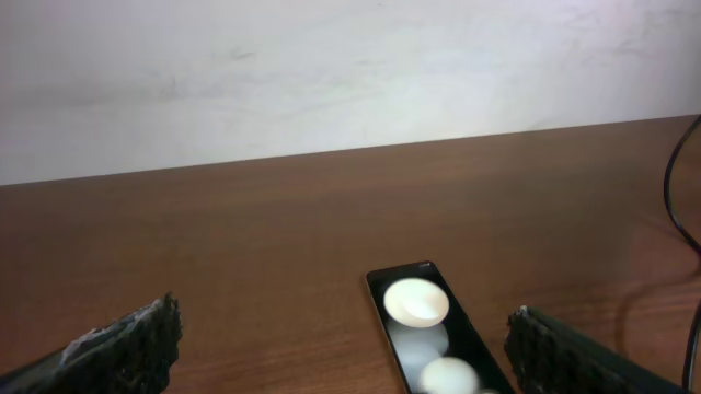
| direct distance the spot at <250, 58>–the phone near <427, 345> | 467 millimetres. |
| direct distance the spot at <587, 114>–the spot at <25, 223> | 926 millimetres. |
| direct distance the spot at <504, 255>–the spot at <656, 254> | 153 millimetres. |
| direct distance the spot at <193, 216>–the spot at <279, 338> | 244 millimetres. |
